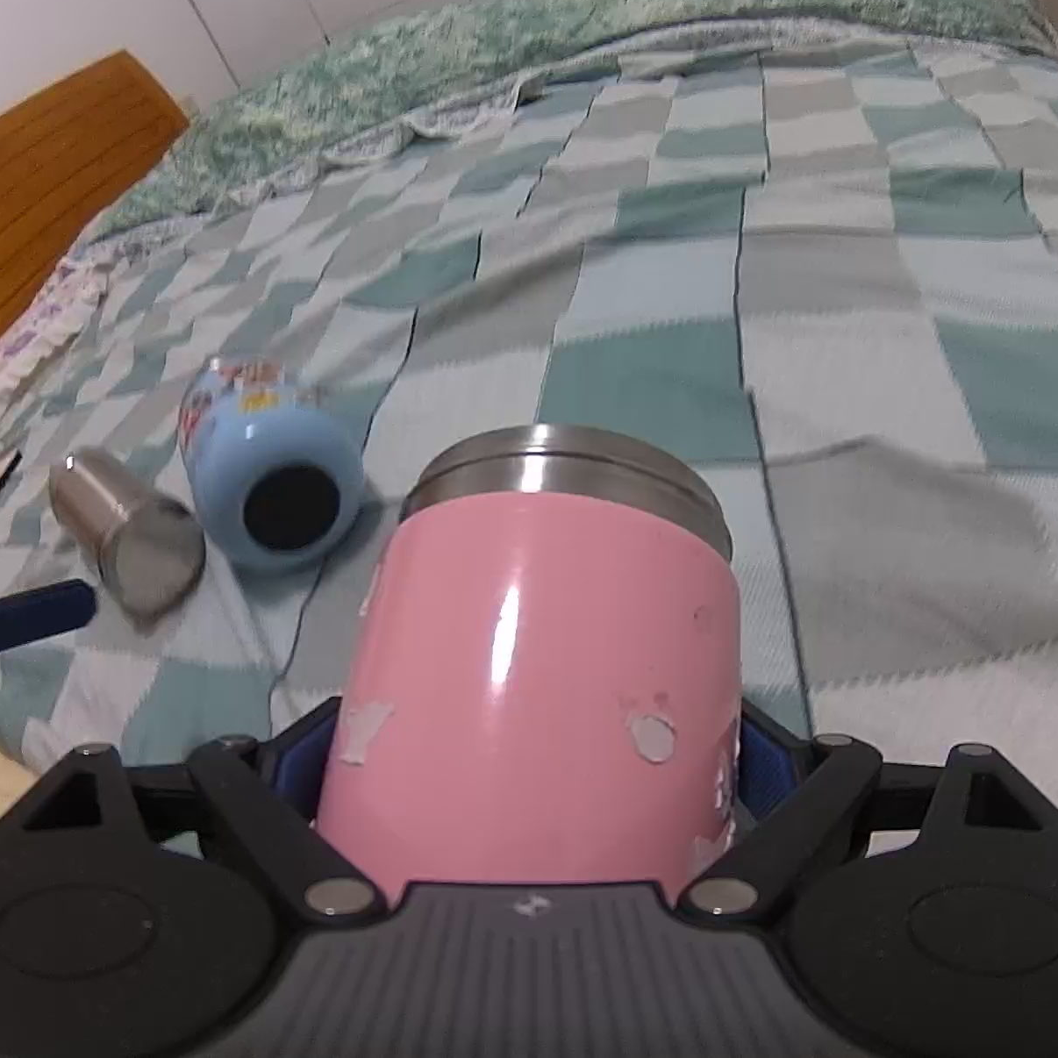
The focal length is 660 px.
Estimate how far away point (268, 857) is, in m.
0.06
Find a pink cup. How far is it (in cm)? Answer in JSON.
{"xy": [542, 673], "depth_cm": 9.1}
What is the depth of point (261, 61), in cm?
171.8
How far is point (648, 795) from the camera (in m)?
0.09
